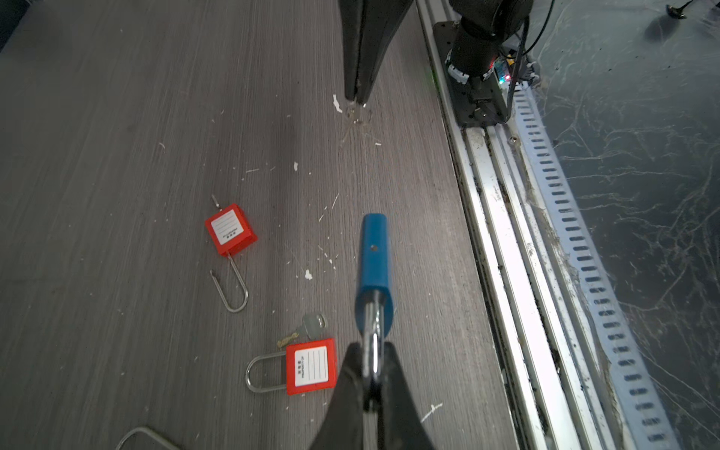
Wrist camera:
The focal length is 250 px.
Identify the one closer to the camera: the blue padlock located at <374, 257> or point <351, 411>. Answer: Point <351, 411>.
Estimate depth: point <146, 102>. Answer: 37.7 centimetres.
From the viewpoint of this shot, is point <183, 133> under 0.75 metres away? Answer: Yep.
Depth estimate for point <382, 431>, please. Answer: 6.1 centimetres.
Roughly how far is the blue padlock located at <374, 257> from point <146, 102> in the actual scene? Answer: 47.5 centimetres.
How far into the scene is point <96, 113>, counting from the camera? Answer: 36.9 centimetres.
